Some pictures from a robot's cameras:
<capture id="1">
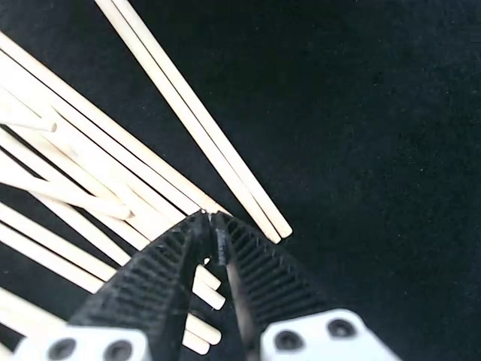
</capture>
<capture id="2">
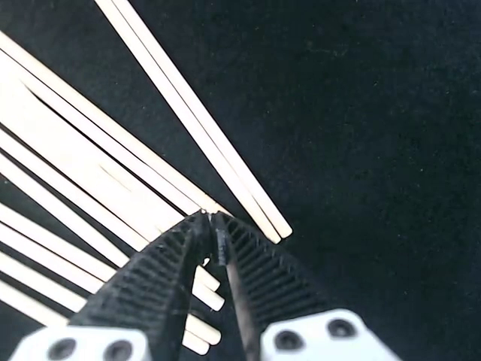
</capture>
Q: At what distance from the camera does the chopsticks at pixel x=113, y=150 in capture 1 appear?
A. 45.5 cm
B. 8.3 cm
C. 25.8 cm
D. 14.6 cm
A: D
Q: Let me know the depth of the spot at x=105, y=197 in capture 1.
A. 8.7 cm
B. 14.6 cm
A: B
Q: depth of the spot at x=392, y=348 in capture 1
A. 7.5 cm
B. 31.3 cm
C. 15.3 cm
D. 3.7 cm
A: C
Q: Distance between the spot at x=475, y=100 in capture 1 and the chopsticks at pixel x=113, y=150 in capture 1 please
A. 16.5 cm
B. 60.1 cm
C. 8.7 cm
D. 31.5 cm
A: A
